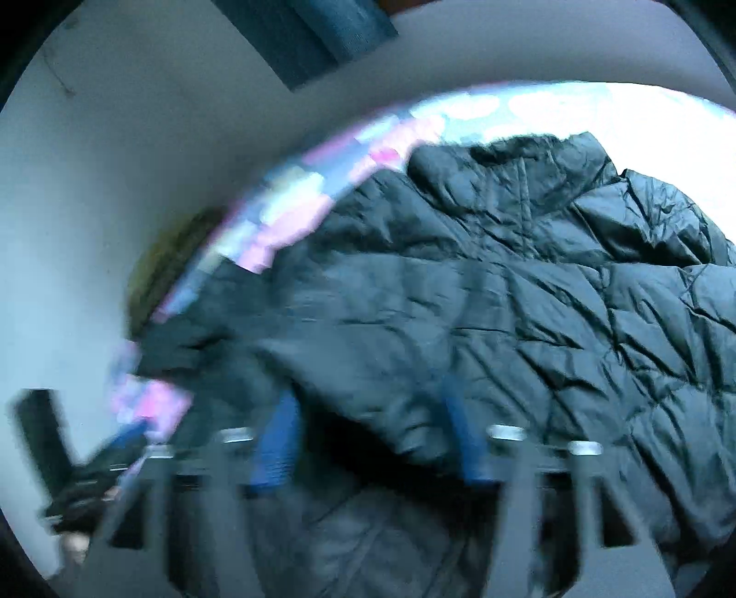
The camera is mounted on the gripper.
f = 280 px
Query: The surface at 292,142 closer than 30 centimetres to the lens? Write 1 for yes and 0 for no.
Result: 0
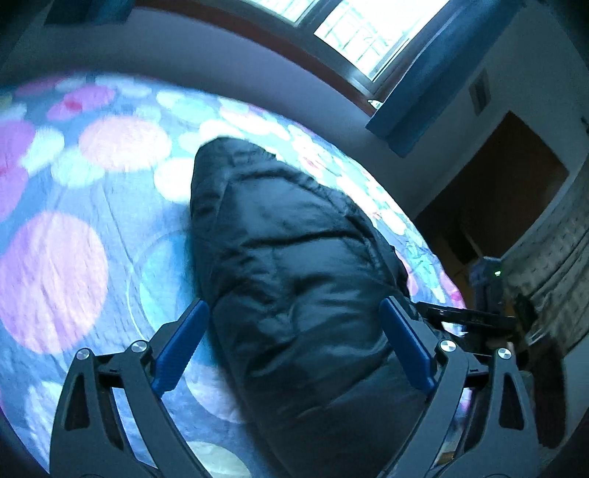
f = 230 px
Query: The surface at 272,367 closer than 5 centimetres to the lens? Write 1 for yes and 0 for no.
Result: 0
